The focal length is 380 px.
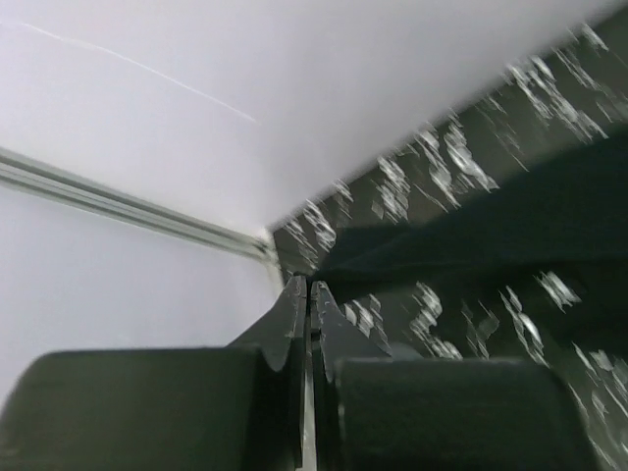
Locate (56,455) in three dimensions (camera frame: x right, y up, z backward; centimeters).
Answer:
(-2.0, -1.7, -2.9)

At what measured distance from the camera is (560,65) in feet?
1.692

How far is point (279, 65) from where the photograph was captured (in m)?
0.453

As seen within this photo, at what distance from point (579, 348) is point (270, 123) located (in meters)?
0.473

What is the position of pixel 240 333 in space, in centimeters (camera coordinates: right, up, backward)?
(-12.9, -16.2, -65.9)

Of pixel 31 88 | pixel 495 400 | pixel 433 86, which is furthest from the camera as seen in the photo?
pixel 433 86

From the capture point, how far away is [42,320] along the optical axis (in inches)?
16.44

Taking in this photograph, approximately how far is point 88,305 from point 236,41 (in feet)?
1.175

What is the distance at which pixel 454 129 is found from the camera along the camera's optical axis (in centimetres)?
58.4

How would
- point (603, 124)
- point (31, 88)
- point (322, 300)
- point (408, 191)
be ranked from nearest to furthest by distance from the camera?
point (322, 300), point (31, 88), point (603, 124), point (408, 191)

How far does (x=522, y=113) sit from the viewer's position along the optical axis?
1.742ft

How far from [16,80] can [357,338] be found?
0.462m

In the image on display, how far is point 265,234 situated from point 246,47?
1.320 ft

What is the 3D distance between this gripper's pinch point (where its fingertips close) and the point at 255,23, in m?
0.357

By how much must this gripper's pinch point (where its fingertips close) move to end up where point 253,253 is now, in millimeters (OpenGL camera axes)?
(-123, -10, -623)

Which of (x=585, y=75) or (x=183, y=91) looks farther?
(x=585, y=75)

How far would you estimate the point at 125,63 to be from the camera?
0.396 m

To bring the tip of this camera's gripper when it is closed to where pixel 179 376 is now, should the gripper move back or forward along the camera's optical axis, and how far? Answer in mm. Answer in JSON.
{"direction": "back", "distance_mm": 116}

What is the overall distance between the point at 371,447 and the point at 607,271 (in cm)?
51.2

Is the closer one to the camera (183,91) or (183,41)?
(183,41)

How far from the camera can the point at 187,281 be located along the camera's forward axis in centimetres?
61.4

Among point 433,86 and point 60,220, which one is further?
point 433,86

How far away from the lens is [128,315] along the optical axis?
50.3 centimetres

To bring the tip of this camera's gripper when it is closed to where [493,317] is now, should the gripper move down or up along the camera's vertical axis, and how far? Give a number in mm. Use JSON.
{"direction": "down", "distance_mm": 82}

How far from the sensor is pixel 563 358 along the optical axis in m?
0.439

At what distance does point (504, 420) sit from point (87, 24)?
0.452m

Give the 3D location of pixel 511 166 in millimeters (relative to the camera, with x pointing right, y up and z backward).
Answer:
(271, 100, -524)
